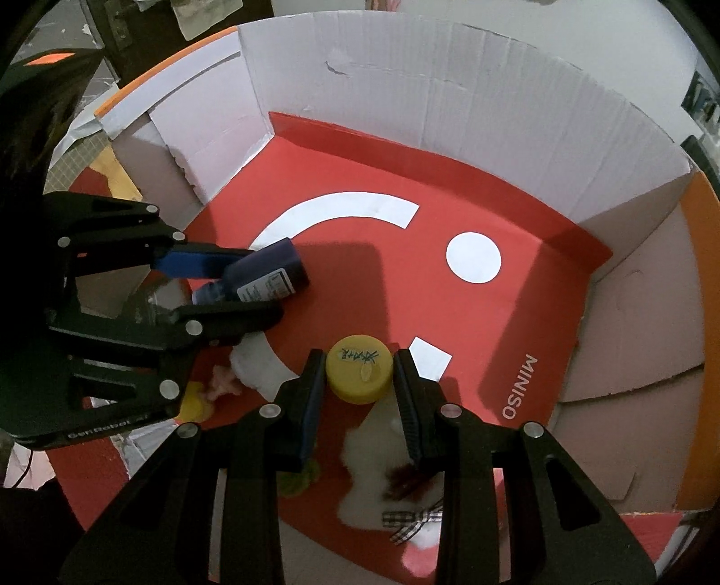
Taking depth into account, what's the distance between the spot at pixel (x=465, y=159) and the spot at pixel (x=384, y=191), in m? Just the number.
0.06

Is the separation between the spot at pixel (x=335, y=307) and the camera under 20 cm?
Yes.

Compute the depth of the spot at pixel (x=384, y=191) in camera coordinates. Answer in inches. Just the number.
7

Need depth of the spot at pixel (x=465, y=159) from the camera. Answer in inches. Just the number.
5

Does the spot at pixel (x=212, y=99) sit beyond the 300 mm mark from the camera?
No.

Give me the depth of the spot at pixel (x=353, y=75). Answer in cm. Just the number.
13

